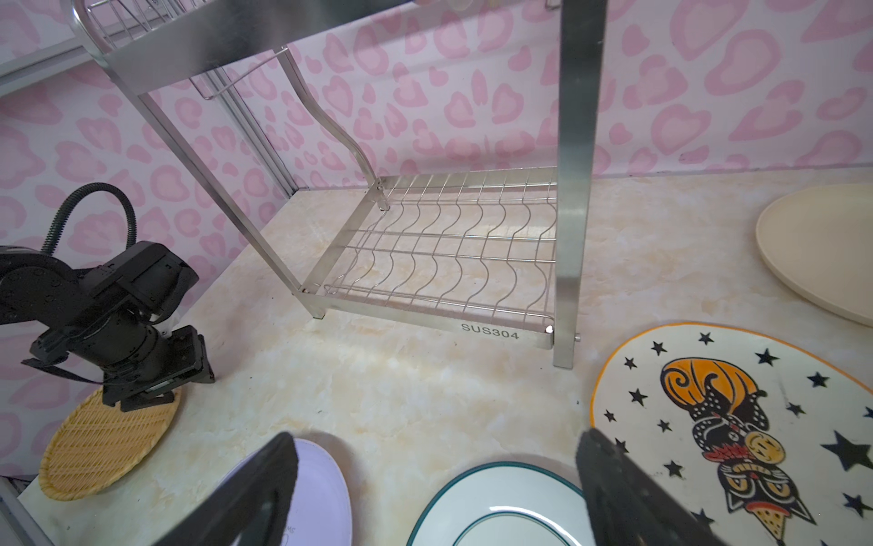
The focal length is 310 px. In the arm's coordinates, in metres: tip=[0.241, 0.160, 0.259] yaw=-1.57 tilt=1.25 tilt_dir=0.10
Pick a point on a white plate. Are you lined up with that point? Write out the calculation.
White plate: at (507, 503)
Spot straight below the gripper: (514, 540)
Offset right in the image: about -0.001 m
Offset up in the image: about 0.024 m
Image right, in the arm's axes = (cos(yaw), sin(yaw)) = (cos(-1.57), sin(-1.57)) = (0.001, -1.000)
Image up, in the arm's axes = (-sin(yaw), cos(yaw)) = (1.000, 0.001)
Move = offset right * image right + offset up * image up = -0.001 * (0.001, -1.000) + 0.024 * (1.000, 0.001) = (0.024, 0.001) m
New position = tip + move = (0.241, 0.160) + (0.024, 0.001) = (0.265, 0.161) m
Length of the move = sqrt(0.024^2 + 0.001^2) = 0.024 m
Lined up (within 0.02 m)? 0.024 >= 0.02, so no
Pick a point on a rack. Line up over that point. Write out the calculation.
Rack: at (456, 253)
Spot straight below the gripper: (514, 540)
Offset right in the image: about -0.028 m
Offset up in the image: about 0.351 m
Image right, in the arm's axes = (cos(yaw), sin(yaw)) = (cos(-1.57), sin(-1.57)) = (0.001, -1.000)
Image up, in the arm's axes = (-sin(yaw), cos(yaw)) = (1.000, 0.001)
Move = offset right * image right + offset up * image up = -0.028 * (0.001, -1.000) + 0.351 * (1.000, 0.001) = (0.351, 0.028) m
New position = tip + move = (0.241, 0.160) + (0.351, 0.028) = (0.592, 0.188) m
Length of the move = sqrt(0.351^2 + 0.028^2) = 0.352 m
Lined up already (within 0.02 m)? 0.352 >= 0.02, so no
